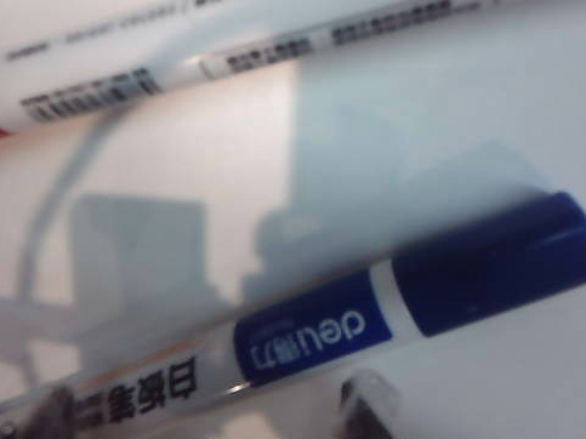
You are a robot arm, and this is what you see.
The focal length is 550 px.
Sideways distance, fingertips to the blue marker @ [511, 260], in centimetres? Laterally, the blue marker @ [511, 260] lies away from the gripper tips by 4.9 centimetres to the right.
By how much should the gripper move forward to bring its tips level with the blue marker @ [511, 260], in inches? To be level with the blue marker @ [511, 260], the gripper must still advance 0.3 inches.
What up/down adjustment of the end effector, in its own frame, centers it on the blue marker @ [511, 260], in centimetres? The TCP, moving up or down in the end effector's frame to center on the blue marker @ [511, 260], needs to go 2.3 centimetres up.
